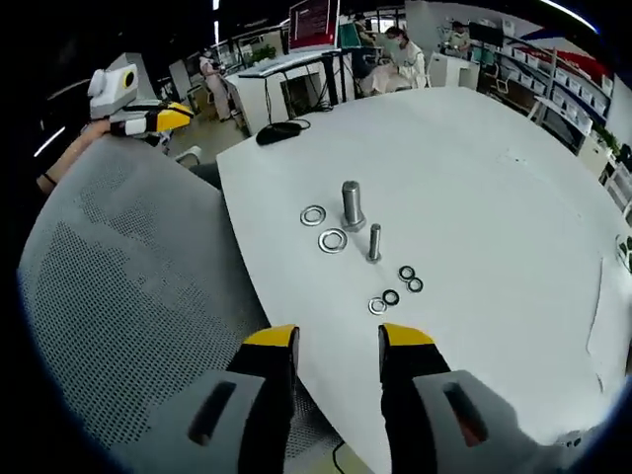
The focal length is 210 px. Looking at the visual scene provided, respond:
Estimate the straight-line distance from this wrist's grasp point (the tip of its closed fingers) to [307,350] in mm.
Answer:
96

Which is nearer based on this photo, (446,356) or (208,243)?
(446,356)

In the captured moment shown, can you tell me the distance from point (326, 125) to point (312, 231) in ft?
1.075

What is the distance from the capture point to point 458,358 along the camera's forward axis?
159mm

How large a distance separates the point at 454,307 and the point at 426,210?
0.467ft

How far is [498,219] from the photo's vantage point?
9.76 inches

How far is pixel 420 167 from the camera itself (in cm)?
33.2

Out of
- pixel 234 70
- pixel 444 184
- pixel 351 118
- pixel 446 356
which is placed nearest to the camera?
pixel 446 356

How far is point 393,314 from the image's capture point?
20.2 cm

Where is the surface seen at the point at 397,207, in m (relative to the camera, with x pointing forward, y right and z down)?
(0.284, 0.096, -0.039)

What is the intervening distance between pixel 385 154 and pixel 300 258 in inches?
9.97

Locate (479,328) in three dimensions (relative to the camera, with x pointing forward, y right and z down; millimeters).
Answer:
(172, 168, 104)

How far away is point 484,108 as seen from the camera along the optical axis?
1.740 ft

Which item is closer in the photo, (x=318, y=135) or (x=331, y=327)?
(x=331, y=327)

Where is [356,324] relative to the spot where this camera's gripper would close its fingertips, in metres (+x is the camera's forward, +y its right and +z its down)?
(0.074, 0.017, 0.037)

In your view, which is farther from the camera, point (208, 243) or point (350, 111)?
point (350, 111)

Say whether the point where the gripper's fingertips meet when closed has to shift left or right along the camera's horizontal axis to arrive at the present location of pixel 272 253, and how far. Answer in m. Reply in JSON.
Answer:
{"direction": "left", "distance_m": 0.087}

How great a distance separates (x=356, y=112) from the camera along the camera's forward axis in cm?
50.4

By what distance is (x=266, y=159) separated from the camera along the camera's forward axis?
0.412m

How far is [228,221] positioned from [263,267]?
145 millimetres

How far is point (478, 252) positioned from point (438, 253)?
2.43 inches

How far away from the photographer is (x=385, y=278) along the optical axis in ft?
0.744

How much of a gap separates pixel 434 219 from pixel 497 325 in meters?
0.168

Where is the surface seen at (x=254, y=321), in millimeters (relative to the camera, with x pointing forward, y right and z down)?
(238, -96, 110)

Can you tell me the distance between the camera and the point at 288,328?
0.099 m

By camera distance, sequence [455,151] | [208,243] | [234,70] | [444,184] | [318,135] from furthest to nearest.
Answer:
[234,70], [318,135], [455,151], [444,184], [208,243]

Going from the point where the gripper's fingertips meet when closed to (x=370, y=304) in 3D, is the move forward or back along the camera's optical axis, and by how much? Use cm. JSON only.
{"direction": "forward", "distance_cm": 8.4}
